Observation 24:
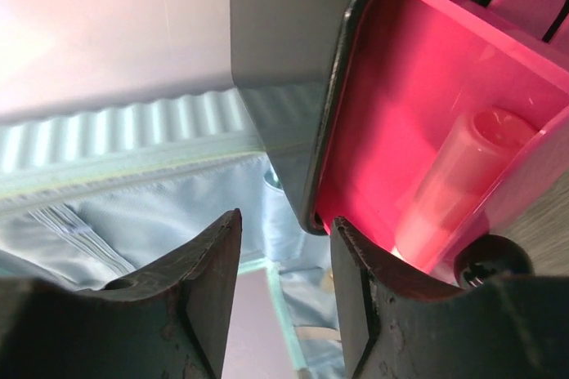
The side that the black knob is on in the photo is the right.
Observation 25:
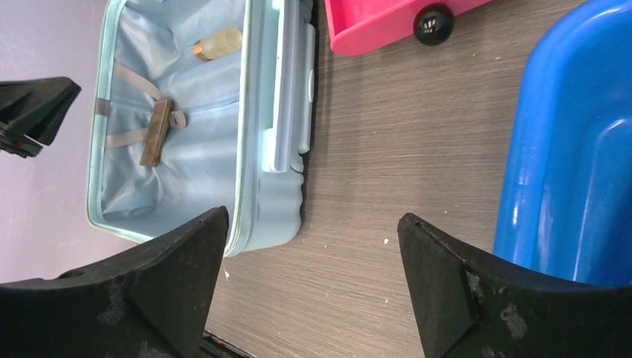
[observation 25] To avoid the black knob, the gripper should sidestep left.
